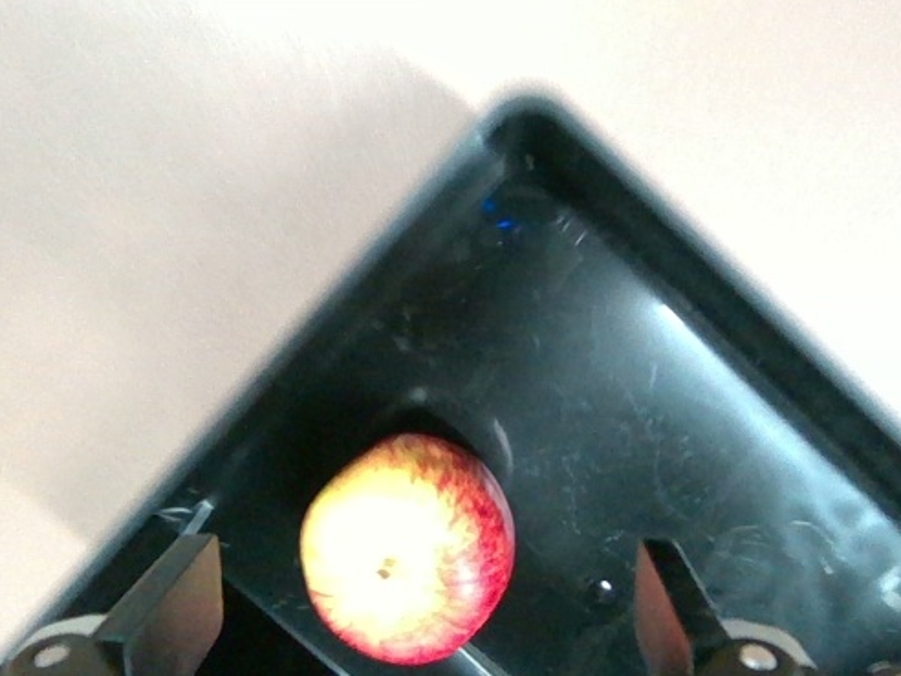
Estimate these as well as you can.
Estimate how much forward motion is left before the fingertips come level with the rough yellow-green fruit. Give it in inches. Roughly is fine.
not in this picture
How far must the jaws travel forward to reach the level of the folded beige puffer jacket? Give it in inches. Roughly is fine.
not visible
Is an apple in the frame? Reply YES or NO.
YES
